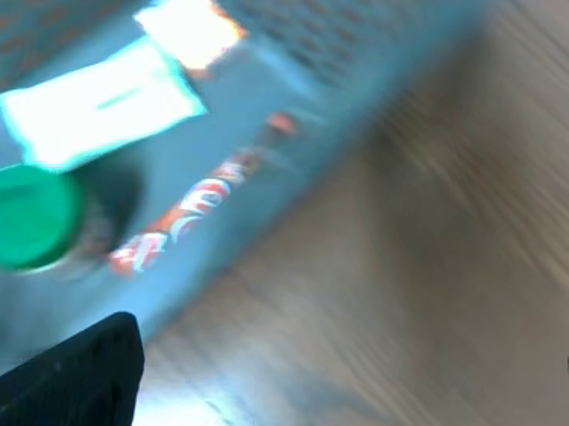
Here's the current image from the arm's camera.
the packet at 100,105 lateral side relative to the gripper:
left
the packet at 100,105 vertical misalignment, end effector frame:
5.8 centimetres down
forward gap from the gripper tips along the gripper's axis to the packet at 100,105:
30.9 centimetres
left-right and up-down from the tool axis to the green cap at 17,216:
20.6 centimetres to the left and 8.7 centimetres down
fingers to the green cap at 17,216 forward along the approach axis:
18.5 centimetres
